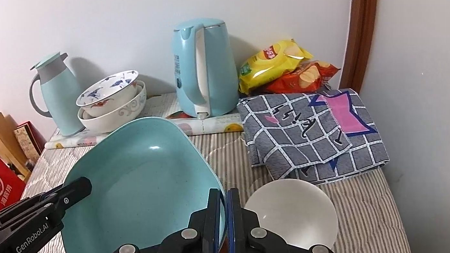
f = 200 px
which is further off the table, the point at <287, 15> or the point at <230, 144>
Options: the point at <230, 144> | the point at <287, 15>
the point at <287, 15>
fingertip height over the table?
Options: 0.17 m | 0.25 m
0.17 m
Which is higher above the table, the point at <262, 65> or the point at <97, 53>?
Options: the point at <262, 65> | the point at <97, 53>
the point at <97, 53>
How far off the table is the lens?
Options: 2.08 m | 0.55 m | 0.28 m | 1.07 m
0.28 m
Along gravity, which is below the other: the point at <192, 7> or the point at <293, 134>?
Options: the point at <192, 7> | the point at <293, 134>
the point at <293, 134>
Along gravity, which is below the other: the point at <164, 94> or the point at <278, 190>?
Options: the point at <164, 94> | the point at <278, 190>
the point at <164, 94>
